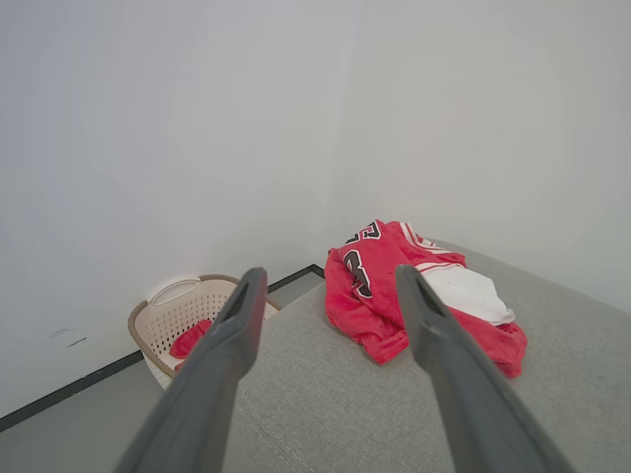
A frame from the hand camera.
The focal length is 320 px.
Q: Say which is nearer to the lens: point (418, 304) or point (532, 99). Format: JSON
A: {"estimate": "point (418, 304)"}
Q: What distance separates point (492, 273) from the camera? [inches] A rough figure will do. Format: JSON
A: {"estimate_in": 20}
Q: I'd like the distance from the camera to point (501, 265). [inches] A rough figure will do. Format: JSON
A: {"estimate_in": 22}
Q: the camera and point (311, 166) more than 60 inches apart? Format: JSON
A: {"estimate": false}
